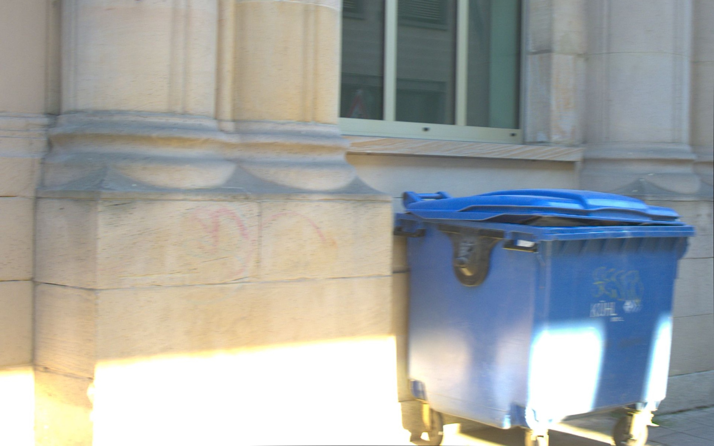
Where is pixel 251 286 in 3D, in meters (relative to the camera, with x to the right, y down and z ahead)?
(-0.44, 0.29, 5.42)

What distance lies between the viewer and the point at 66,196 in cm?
519

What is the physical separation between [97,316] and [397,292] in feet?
5.13

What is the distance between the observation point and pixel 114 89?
5.22 meters

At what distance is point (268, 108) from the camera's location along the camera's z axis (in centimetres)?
569

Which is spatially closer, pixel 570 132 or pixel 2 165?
pixel 2 165

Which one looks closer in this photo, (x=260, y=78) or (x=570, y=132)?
(x=260, y=78)

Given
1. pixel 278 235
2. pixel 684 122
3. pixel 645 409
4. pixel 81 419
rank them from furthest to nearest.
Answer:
pixel 684 122 > pixel 645 409 > pixel 278 235 > pixel 81 419

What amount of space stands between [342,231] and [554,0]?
272 centimetres

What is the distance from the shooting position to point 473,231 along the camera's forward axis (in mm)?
6167

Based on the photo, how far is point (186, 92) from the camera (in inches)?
208

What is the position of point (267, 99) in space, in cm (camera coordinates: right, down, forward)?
(-39, -53, 569)

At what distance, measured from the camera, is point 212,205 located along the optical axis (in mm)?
5308

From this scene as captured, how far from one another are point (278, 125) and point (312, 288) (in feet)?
2.43

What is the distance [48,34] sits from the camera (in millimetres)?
5398

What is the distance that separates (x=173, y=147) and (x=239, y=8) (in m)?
0.80

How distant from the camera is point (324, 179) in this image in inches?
227

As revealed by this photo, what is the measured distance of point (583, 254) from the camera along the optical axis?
5.93 m

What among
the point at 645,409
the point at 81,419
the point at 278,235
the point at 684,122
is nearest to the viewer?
the point at 81,419

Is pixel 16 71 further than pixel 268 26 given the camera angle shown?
No

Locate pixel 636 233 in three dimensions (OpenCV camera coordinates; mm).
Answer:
(1380, 75, 6231)

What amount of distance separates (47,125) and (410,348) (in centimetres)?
226

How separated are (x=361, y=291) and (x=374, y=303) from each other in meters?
0.08
